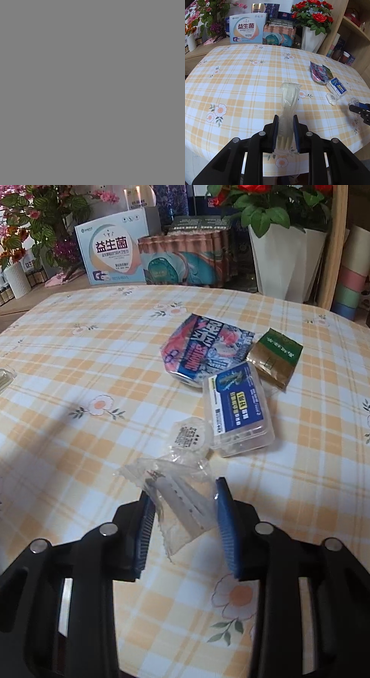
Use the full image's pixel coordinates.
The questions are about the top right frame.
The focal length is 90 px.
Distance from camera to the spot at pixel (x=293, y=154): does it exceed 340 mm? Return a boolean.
false

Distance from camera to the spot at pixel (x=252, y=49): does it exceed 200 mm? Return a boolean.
true

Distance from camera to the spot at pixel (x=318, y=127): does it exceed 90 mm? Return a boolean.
true

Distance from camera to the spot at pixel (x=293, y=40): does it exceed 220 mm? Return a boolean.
true

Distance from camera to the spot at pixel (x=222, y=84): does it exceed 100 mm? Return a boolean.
true

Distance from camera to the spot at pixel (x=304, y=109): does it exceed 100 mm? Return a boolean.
true

